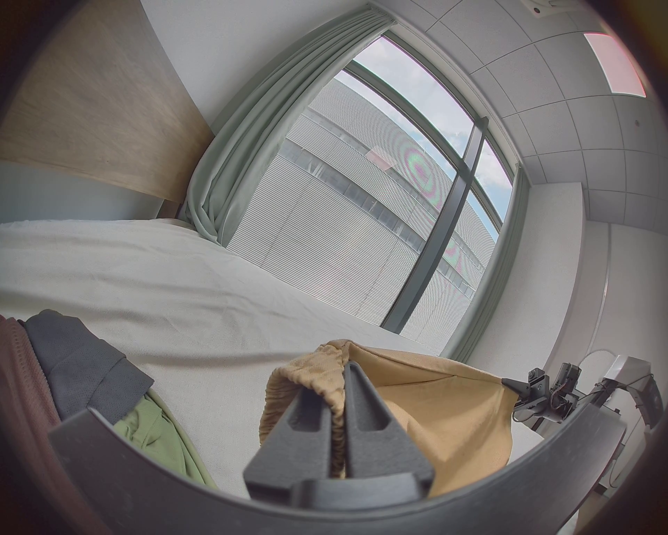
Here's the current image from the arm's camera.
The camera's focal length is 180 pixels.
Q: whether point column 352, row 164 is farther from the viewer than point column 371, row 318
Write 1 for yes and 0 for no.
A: 0
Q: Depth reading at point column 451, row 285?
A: 1.43 m
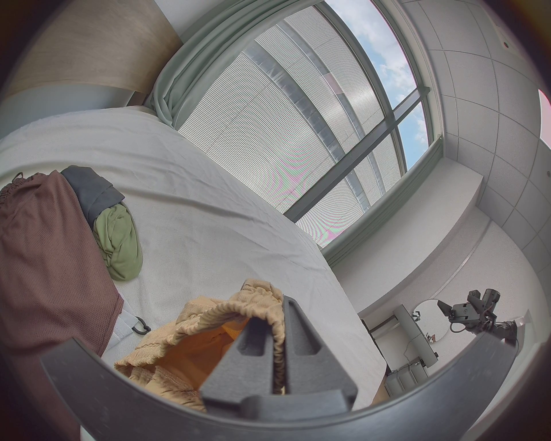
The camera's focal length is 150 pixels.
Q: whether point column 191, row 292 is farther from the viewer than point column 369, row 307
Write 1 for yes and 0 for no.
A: 0
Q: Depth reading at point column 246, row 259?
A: 0.49 m
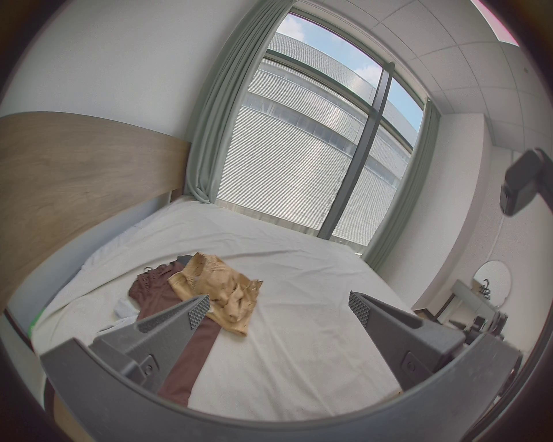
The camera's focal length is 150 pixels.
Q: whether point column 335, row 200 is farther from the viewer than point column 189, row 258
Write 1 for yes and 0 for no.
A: 1
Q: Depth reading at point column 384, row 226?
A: 1.67 m
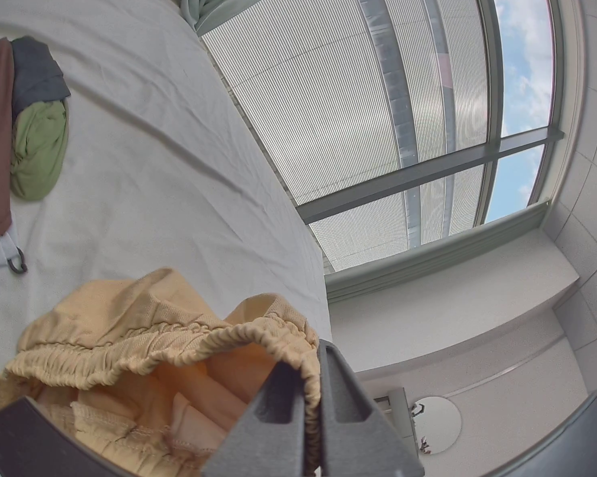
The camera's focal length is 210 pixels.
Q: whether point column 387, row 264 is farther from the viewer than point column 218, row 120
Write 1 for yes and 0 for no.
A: 1
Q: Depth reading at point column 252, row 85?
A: 0.94 m
